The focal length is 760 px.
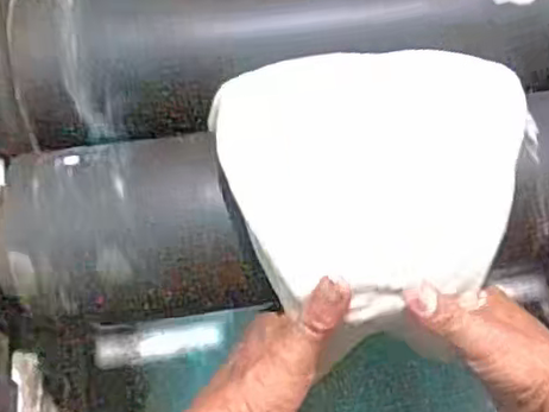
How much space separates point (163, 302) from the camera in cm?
44.6

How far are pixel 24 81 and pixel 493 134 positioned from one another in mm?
294

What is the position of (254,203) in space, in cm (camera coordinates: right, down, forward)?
(-1.0, -0.1, 41.9)

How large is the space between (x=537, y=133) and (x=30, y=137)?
0.323 m

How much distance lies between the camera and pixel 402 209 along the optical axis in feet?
1.421

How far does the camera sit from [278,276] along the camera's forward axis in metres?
0.424

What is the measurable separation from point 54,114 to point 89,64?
0.130 ft

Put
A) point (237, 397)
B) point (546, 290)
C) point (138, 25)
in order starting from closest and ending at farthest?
point (237, 397) → point (138, 25) → point (546, 290)

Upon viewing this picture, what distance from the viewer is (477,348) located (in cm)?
42.2

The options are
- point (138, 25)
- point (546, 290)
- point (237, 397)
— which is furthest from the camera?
point (546, 290)

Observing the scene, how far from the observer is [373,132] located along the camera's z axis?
44.3cm

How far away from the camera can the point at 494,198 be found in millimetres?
432

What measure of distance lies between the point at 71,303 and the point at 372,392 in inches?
17.75

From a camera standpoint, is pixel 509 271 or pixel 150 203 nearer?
pixel 150 203

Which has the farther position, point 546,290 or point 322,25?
point 546,290

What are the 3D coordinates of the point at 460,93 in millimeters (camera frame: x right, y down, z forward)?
(112, -68, 449)

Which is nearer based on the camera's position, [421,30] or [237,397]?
[237,397]

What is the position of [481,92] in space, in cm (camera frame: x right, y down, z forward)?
(12.5, -6.9, 44.6)

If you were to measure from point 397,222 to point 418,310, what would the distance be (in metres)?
0.053

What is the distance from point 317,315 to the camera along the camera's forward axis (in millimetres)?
412

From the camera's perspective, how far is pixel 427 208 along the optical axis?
1.422 ft

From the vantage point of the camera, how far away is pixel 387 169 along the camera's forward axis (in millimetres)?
436

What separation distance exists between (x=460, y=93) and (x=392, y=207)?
0.272 feet
